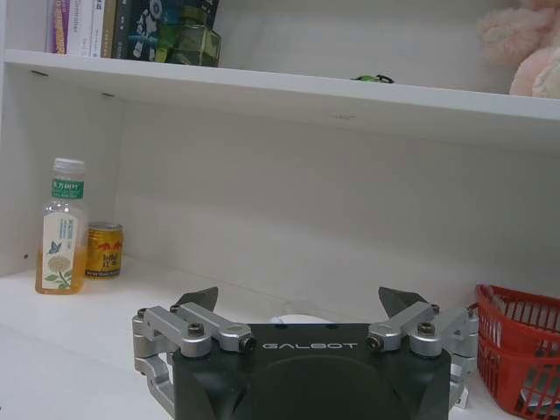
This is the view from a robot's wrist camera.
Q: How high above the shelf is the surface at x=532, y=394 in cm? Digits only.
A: 2.1
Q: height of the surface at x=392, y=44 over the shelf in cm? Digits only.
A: 46.0
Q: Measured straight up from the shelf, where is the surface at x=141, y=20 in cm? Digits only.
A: 42.0
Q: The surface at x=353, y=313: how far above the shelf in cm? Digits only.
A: 0.0
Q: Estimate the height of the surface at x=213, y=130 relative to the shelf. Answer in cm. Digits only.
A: 29.1
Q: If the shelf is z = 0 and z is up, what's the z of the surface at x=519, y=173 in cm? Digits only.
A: 28.0
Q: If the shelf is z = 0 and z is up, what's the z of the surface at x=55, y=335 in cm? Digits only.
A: 0.0
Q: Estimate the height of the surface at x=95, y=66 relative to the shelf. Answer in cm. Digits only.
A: 33.1
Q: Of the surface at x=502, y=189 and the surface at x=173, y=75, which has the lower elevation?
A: surface at x=502, y=189
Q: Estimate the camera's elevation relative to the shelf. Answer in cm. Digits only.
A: 23.1
